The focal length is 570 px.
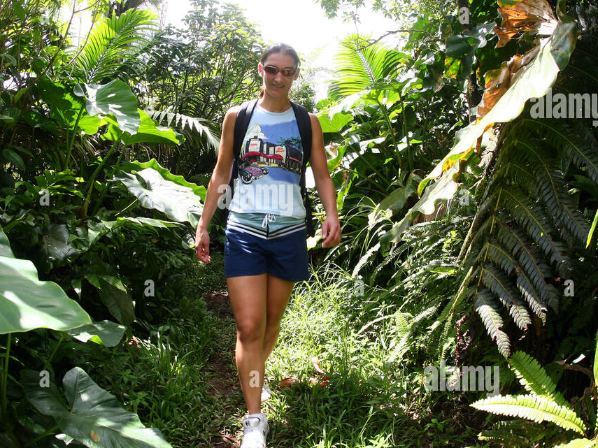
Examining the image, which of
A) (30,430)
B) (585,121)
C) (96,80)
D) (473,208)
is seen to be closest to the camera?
(30,430)

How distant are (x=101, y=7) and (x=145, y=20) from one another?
0.92 metres

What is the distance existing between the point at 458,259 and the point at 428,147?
6.16 ft

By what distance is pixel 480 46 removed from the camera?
321 cm

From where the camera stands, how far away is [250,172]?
2.68 metres

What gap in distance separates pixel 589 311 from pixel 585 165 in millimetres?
589

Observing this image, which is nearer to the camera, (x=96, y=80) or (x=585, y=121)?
(x=585, y=121)

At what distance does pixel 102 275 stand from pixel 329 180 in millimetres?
1407

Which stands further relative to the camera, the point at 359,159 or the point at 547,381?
the point at 359,159

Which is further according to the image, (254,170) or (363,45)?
(363,45)

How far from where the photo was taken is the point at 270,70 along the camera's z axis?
8.82 feet

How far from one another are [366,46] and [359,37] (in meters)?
0.10

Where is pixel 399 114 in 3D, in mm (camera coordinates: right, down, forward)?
(846, -937, 5001)

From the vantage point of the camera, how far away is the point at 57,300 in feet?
4.61

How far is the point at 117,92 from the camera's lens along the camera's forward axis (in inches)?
133

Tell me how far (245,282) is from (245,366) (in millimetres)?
387

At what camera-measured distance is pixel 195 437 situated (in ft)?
9.02

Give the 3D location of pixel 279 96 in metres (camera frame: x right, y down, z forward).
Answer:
(-0.10, -0.60, 2.74)

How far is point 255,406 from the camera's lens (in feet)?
8.68

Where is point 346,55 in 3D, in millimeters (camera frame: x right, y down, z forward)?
(421, -1520, 5250)

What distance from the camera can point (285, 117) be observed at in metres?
2.77

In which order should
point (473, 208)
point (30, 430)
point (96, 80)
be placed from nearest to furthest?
point (30, 430), point (473, 208), point (96, 80)

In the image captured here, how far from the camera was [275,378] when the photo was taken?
326cm
